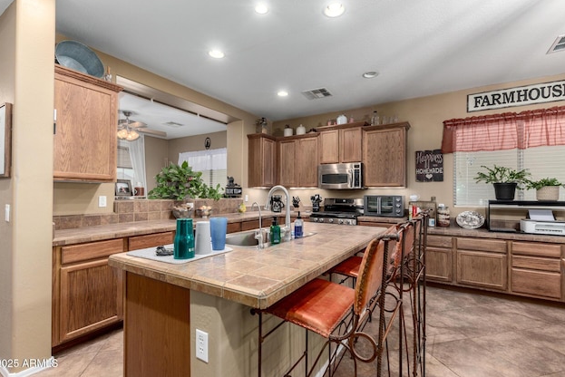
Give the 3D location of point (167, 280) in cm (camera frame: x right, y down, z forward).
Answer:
(-49, 39, 117)

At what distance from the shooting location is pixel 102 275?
2301mm

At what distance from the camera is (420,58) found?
3.04m

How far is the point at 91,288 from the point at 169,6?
2.37 metres

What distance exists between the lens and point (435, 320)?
9.09 feet

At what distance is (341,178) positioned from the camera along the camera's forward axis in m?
4.64

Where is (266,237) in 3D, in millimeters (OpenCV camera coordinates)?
(-132, 403, 2249)

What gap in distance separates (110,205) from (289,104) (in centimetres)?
310

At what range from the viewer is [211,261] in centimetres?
135

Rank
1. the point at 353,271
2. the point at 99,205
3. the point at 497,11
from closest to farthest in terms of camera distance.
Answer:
the point at 353,271 < the point at 497,11 < the point at 99,205

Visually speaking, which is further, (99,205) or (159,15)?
(99,205)

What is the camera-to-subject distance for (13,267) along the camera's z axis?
1847 millimetres

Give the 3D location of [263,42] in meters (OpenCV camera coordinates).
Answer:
(-0.19, -1.47, 2.76)

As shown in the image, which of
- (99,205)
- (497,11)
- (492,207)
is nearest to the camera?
(497,11)

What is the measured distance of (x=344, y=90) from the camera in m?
4.00

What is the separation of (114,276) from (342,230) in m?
2.01

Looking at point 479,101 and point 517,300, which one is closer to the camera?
point 517,300

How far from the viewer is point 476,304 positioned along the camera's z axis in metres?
3.16

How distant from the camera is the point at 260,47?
2861 mm

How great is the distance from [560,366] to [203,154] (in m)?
7.07

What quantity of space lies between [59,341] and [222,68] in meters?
3.05

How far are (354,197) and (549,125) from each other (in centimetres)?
271
